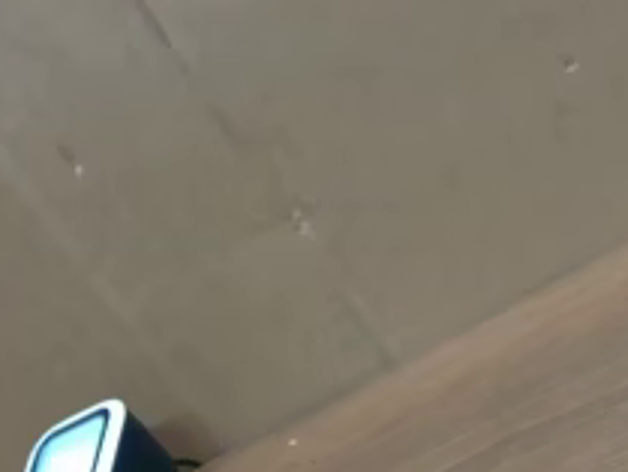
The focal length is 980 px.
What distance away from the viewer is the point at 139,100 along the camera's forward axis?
0.62 metres

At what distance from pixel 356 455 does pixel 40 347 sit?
0.26m

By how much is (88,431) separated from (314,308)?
0.17 meters

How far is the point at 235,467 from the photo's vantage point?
0.67 meters

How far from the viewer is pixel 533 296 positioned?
617mm

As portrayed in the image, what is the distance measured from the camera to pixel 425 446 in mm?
533

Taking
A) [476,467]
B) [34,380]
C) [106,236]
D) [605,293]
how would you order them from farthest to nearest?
1. [34,380]
2. [106,236]
3. [605,293]
4. [476,467]

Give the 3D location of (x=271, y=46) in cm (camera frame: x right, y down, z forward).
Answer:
(-2.3, -11.0, 59.8)

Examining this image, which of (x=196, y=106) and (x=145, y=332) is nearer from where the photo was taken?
(x=196, y=106)

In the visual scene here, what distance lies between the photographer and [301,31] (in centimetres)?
59.2

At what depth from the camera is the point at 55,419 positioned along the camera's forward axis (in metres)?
0.73

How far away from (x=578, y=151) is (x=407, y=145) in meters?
0.10

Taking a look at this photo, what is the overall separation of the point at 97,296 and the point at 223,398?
112 millimetres

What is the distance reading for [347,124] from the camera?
0.61m

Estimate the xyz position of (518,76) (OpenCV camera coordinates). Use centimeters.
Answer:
(12.1, -9.3, 57.8)

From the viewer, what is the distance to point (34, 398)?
0.73 meters

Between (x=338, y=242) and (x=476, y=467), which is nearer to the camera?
(x=476, y=467)

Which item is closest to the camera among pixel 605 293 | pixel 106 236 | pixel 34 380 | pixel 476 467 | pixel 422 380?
pixel 476 467

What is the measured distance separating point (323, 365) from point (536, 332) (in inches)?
6.47

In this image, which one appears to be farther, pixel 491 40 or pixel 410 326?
pixel 410 326

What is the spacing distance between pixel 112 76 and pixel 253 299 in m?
0.17

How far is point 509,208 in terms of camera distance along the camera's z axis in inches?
23.96

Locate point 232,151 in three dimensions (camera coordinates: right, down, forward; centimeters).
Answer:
(-4.9, -5.1, 62.6)
